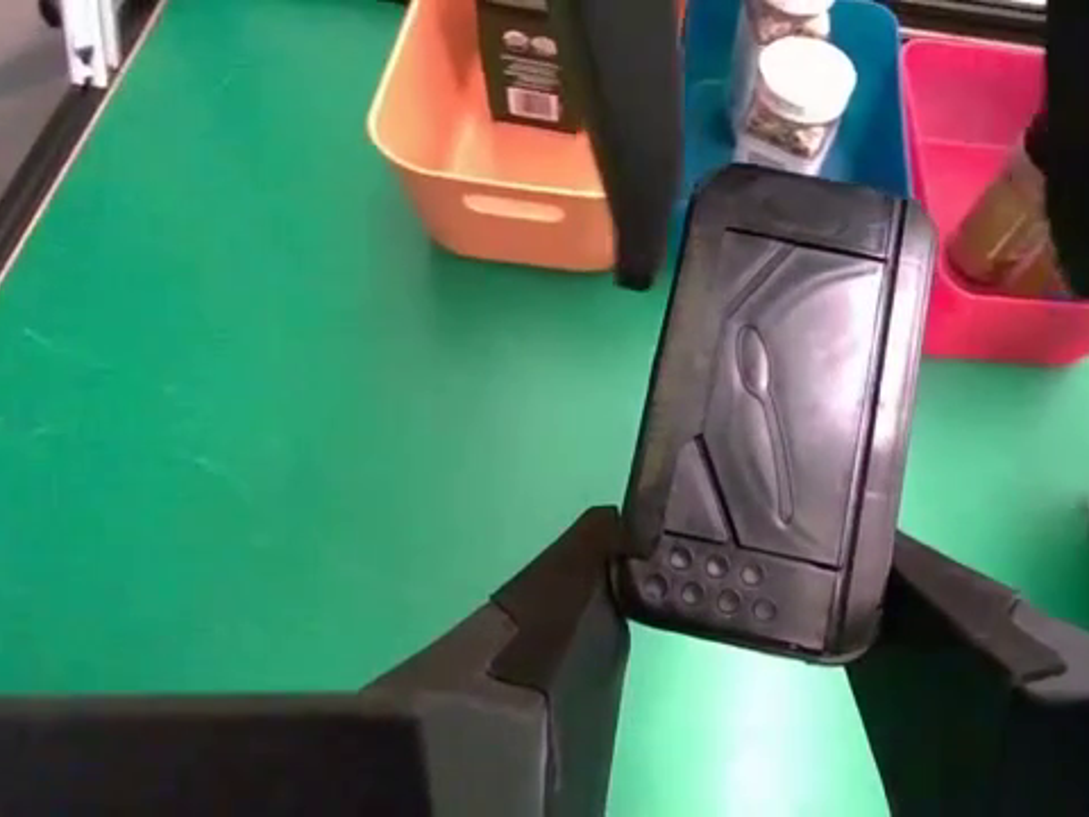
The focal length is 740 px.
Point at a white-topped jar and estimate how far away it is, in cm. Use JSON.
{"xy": [802, 91], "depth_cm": 34.6}
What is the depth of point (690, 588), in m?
0.082
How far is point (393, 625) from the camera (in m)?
0.325
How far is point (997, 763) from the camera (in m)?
0.062
